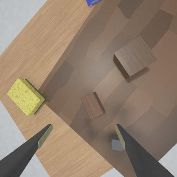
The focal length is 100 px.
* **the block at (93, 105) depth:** 9.1 in.
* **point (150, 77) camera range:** 9.5 in.
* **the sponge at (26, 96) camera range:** 11.2 in.
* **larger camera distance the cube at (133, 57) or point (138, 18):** Point (138, 18).
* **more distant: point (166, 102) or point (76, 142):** Point (76, 142).
